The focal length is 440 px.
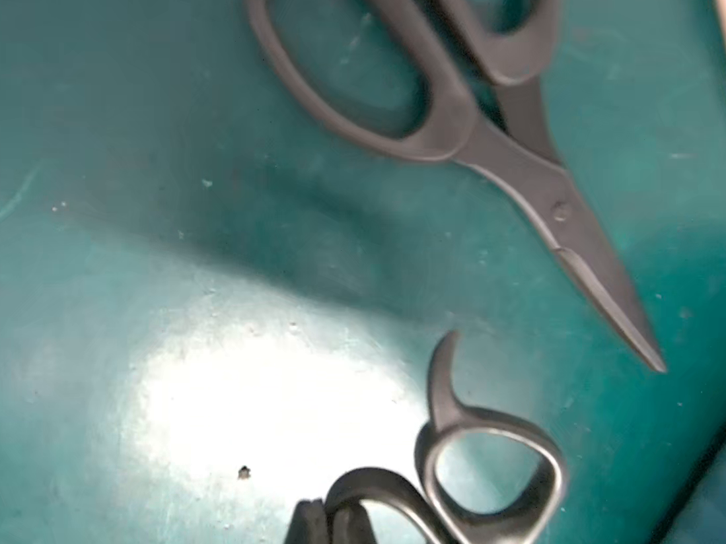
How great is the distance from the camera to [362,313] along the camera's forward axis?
0.435ft

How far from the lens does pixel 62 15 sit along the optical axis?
9.5 centimetres

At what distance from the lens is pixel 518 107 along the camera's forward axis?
0.392 feet

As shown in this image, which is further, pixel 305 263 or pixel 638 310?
pixel 638 310

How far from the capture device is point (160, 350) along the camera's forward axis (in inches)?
4.84

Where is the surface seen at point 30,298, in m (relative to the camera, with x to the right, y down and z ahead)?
(-0.088, 0.007, 0.111)

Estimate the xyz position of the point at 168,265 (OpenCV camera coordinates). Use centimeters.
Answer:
(-5.3, -0.2, 11.7)

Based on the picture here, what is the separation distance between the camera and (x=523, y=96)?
0.119 meters

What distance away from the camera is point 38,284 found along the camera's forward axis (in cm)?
11.1

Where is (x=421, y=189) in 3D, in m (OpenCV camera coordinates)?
(0.016, -0.021, 0.125)

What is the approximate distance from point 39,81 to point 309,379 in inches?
3.93

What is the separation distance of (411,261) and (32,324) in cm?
10.6

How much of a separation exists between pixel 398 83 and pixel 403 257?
44mm

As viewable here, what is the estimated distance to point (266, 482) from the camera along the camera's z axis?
0.144 metres

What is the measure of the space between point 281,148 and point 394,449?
99mm

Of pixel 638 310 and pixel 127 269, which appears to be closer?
pixel 127 269

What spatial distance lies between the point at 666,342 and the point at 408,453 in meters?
0.097

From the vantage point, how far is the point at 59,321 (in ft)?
0.376

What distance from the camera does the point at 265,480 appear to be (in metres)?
0.144

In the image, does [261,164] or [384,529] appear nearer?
[261,164]

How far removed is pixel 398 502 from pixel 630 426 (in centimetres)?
12.1
